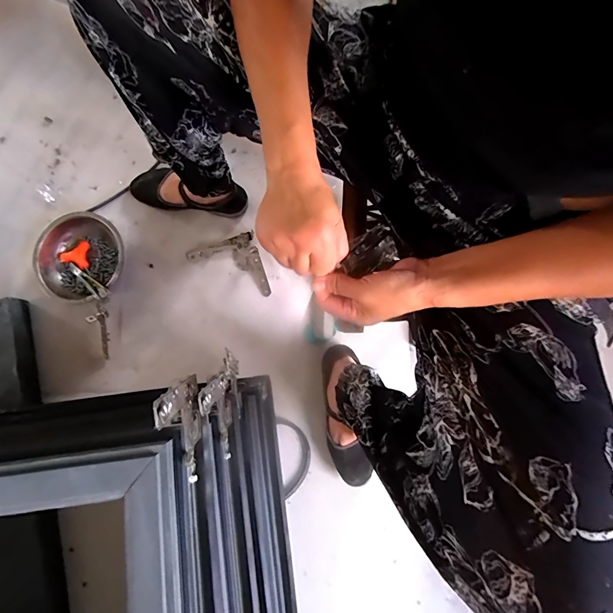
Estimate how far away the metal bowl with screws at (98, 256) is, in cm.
76.8
